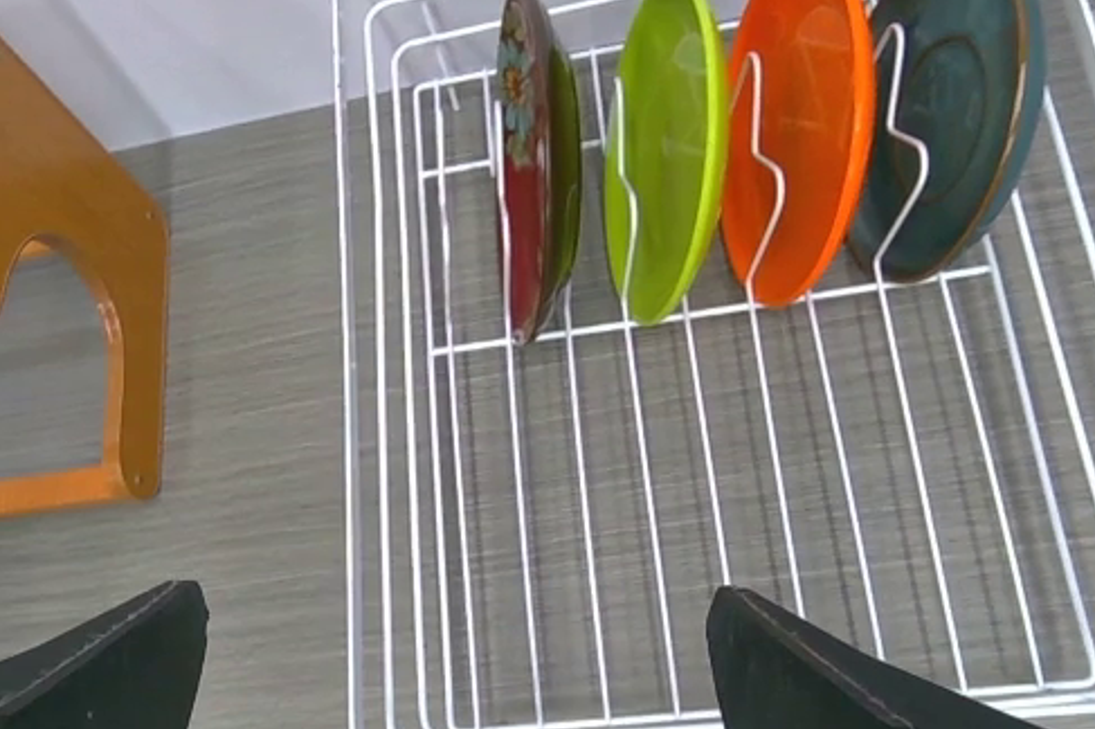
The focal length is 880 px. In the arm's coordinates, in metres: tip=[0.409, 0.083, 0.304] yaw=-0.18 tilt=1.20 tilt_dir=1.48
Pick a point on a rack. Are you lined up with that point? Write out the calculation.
Rack: at (920, 462)
Where the gripper would land if it went straight down: (601, 718)
Gap right in the picture ≈ 0.155 m
Gap up in the picture ≈ 0.116 m
Picture right, in the arm's axes = (cos(yaw), sin(yaw)) = (cos(-0.18), sin(-0.18)) = (0.984, -0.179)
Picture up, in the arm's axes = (-sin(yaw), cos(yaw)) = (0.179, 0.984)
Move = gap right × picture right + gap up × picture up = 0.155 × (0.984, -0.179) + 0.116 × (0.179, 0.984) = (0.173, 0.086) m
Target = tip + move = (0.409, 0.083) + (0.173, 0.086) = (0.582, 0.169) m
Length of the move = √(0.173² + 0.086²) = 0.193 m
Lined up (within 0.02 m)? 0.193 ≥ 0.02, so no
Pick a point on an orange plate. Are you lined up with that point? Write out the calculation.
Orange plate: at (806, 21)
Where the gripper would land if it went straight down: (601, 718)
Gap right in the picture ≈ 0.107 m
Gap up in the picture ≈ 0.273 m
Picture right, in the arm's axes = (cos(yaw), sin(yaw)) = (cos(-0.18), sin(-0.18)) = (0.984, -0.179)
Picture up, in the arm's axes = (-sin(yaw), cos(yaw)) = (0.179, 0.984)
Move = gap right × picture right + gap up × picture up = 0.107 × (0.984, -0.179) + 0.273 × (0.179, 0.984) = (0.154, 0.249) m
Target = tip + move = (0.409, 0.083) + (0.154, 0.249) = (0.563, 0.332) m
Length of the move = √(0.154² + 0.249²) = 0.293 m
Lined up (within 0.02 m)? 0.293 ≥ 0.02, so no
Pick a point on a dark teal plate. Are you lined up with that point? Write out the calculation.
Dark teal plate: at (965, 10)
Where the gripper would land if it went straight down: (601, 718)
Gap right in the picture ≈ 0.172 m
Gap up in the picture ≈ 0.277 m
Picture right, in the arm's axes = (cos(yaw), sin(yaw)) = (cos(-0.18), sin(-0.18)) = (0.984, -0.179)
Picture up, in the arm's axes = (-sin(yaw), cos(yaw)) = (0.179, 0.984)
Move = gap right × picture right + gap up × picture up = 0.172 × (0.984, -0.179) + 0.277 × (0.179, 0.984) = (0.219, 0.242) m
Target = tip + move = (0.409, 0.083) + (0.219, 0.242) = (0.628, 0.325) m
Length of the move = √(0.219² + 0.242²) = 0.326 m
Lined up (within 0.02 m)? 0.326 ≥ 0.02, so no
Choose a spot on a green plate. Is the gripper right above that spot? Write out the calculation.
Green plate: at (671, 66)
Where the gripper would land if it went straight down: (601, 718)
Gap right in the picture ≈ 0.052 m
Gap up in the picture ≈ 0.281 m
Picture right, in the arm's axes = (cos(yaw), sin(yaw)) = (cos(-0.18), sin(-0.18)) = (0.984, -0.179)
Picture up, in the arm's axes = (-sin(yaw), cos(yaw)) = (0.179, 0.984)
Move = gap right × picture right + gap up × picture up = 0.052 × (0.984, -0.179) + 0.281 × (0.179, 0.984) = (0.101, 0.267) m
Target = tip + move = (0.409, 0.083) + (0.101, 0.267) = (0.510, 0.350) m
Length of the move = √(0.101² + 0.267²) = 0.285 m
Lined up (within 0.02 m)? 0.285 ≥ 0.02, so no
